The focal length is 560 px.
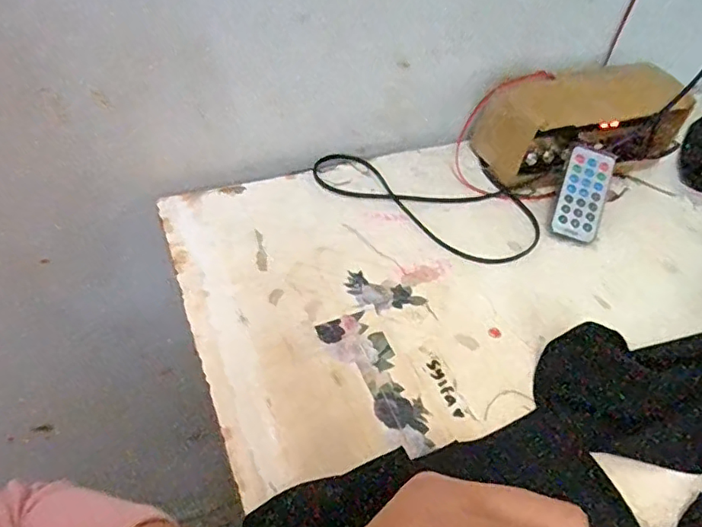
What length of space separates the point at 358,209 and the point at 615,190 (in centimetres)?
25.1

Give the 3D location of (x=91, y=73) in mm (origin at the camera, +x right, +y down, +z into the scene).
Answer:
(-175, -128, 377)

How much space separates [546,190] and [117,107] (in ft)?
1.239

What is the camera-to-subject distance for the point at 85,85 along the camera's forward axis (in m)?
0.382

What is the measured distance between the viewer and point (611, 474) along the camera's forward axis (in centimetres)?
34.9

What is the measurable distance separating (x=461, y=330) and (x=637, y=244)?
0.195 metres

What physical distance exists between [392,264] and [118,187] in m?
0.240

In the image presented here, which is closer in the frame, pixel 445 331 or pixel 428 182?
pixel 445 331

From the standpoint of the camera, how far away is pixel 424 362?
1.301 feet

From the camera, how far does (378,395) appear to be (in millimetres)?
377

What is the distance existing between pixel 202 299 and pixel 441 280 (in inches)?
7.32

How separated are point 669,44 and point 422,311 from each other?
402mm

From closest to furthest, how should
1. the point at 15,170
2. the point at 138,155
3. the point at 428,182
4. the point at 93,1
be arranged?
the point at 93,1
the point at 15,170
the point at 138,155
the point at 428,182

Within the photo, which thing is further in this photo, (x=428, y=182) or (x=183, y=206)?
(x=428, y=182)

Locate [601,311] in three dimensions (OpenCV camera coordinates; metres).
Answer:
(0.196, 0.037, 0.440)

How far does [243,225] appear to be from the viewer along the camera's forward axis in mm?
462

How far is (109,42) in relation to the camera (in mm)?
361

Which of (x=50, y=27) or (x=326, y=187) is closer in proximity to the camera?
(x=50, y=27)

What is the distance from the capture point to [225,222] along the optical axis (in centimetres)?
46.1

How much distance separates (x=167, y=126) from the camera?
0.450 metres

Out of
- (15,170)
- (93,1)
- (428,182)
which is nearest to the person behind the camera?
(93,1)

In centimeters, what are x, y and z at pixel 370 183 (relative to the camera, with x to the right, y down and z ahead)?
(1.8, -7.4, 51.6)

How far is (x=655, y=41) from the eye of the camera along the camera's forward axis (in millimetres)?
571
